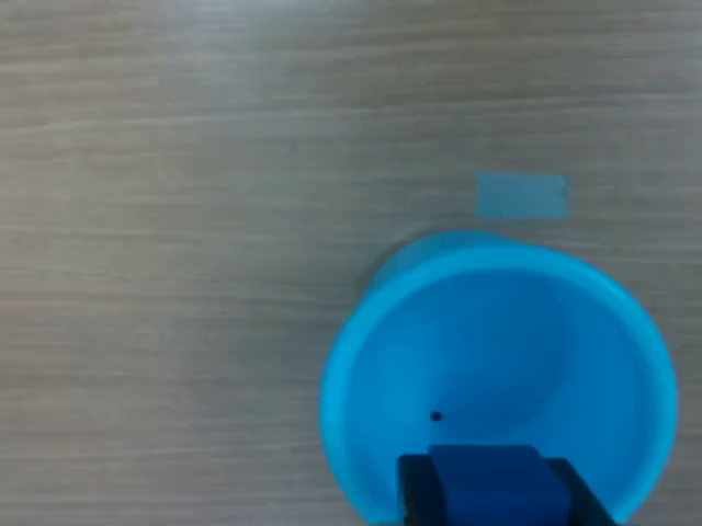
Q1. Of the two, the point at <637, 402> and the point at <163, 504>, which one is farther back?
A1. the point at <163, 504>

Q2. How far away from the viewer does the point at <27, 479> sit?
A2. roughly 28.5 cm

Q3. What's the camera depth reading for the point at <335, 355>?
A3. roughly 18.9 cm

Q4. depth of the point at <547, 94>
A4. roughly 24.1 cm

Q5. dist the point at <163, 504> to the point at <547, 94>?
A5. roughly 22.5 cm

